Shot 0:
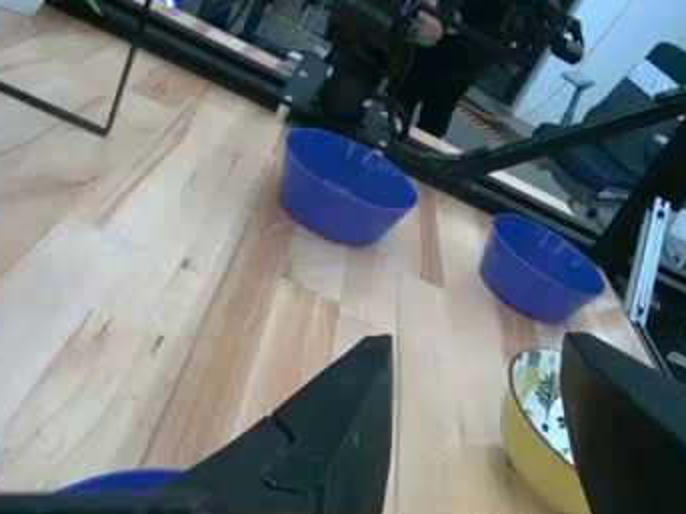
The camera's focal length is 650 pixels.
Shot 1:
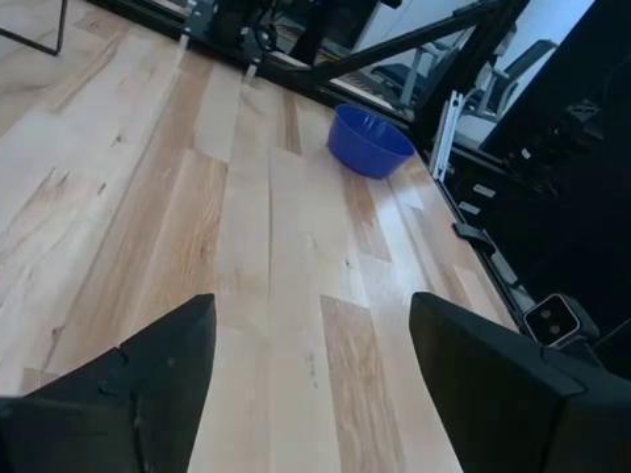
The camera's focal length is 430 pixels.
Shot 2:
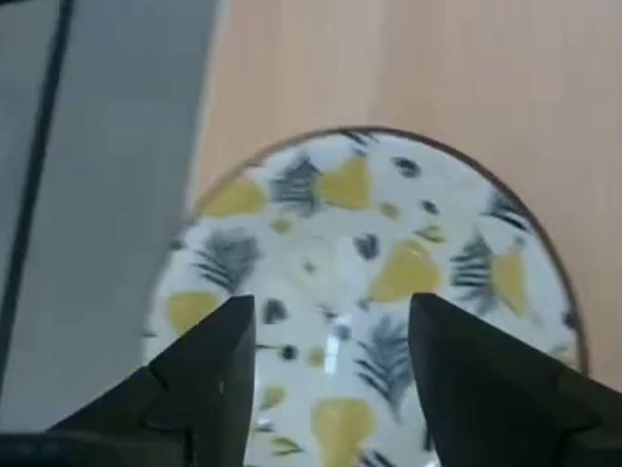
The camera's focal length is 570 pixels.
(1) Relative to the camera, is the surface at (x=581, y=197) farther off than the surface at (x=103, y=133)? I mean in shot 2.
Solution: No
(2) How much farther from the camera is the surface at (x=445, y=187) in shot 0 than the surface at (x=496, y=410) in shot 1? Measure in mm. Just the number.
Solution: 654
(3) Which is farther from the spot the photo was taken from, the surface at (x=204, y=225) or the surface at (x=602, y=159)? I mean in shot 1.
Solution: surface at (x=602, y=159)
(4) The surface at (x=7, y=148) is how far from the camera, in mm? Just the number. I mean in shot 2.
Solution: 1737
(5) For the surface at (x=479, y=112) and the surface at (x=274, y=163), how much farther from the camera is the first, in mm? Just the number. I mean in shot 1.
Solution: 2951
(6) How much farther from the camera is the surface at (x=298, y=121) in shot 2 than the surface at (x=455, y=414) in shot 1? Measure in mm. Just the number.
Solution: 169
